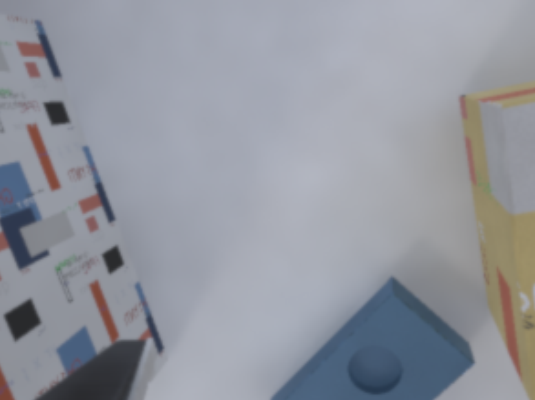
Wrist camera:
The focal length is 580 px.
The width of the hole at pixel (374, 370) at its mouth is 2 centimeters.
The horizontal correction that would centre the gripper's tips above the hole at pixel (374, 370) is 4 centimeters.
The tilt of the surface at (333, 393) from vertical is 90°.
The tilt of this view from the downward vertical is 16°.
